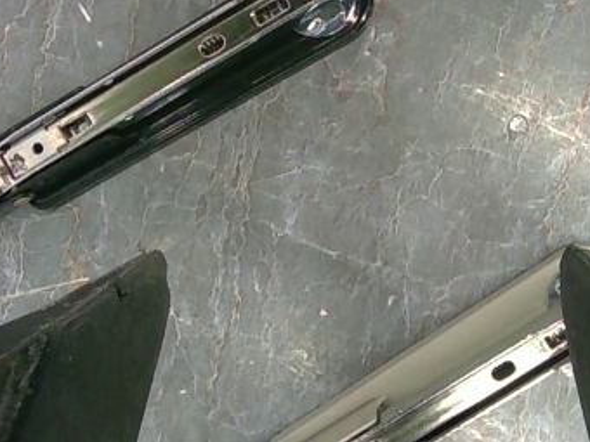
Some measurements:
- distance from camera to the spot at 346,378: 26.6 centimeters.
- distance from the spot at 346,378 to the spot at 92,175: 12.3 centimeters.
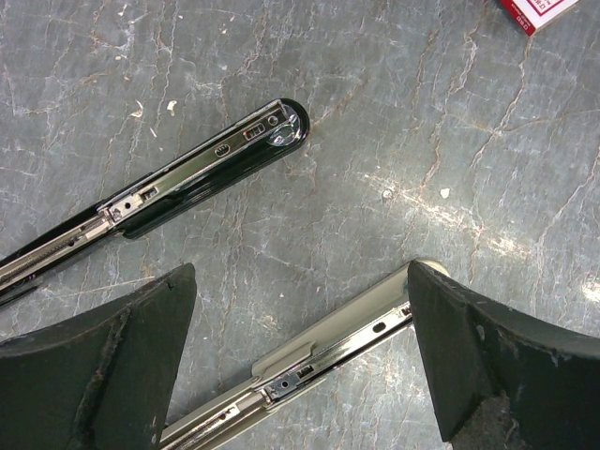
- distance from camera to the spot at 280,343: 26.2 centimeters.
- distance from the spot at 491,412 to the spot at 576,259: 23.4 centimeters.
